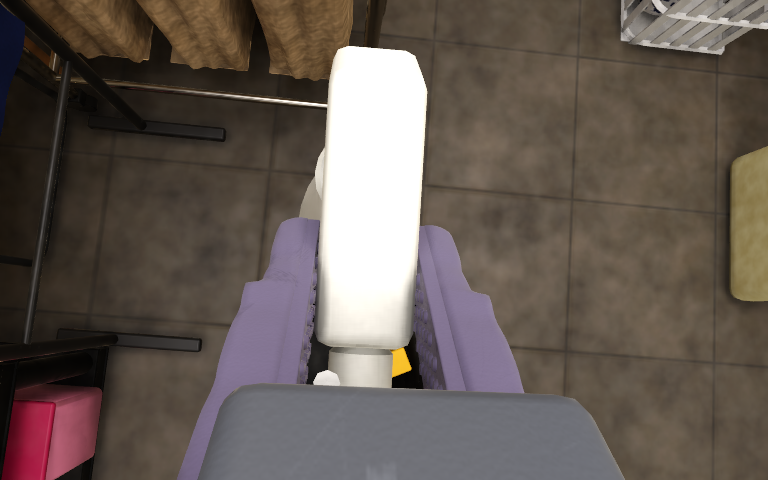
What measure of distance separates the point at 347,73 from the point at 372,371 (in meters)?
0.071

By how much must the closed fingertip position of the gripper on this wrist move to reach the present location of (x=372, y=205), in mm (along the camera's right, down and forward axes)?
(3, -11, -28)

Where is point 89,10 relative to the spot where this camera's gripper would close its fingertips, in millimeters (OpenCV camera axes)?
(-435, -346, 725)

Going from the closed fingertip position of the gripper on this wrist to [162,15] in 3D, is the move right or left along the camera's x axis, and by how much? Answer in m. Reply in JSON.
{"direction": "left", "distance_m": 0.325}

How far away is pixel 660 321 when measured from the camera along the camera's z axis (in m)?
1.296

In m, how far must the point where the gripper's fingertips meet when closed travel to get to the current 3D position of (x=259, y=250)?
1.106

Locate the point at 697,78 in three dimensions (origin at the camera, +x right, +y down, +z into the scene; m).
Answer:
(0.720, -0.371, 1.371)

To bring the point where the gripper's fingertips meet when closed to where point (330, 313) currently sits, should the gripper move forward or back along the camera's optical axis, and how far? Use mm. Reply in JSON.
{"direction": "back", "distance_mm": 29}

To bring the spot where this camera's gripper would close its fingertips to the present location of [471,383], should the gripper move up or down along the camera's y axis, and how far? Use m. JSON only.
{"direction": "down", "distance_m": 0.022}

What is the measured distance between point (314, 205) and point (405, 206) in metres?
0.118

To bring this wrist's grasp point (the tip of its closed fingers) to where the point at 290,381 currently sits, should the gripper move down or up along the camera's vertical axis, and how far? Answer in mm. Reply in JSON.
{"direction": "down", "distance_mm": 21}

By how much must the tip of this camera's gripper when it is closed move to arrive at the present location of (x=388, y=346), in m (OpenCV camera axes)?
(0.007, 0.023, -0.026)

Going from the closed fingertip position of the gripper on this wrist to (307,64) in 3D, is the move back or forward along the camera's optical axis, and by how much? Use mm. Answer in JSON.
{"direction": "forward", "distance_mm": 873}

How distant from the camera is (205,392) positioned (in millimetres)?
1203

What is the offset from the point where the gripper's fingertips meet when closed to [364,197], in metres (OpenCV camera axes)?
(0.001, -0.013, -0.028)

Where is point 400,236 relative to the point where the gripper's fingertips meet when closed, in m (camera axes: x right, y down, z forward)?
(0.009, -0.003, -0.028)

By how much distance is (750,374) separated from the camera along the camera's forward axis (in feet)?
4.259

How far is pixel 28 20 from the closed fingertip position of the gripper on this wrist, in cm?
80.6

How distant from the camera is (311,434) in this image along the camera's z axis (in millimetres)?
44
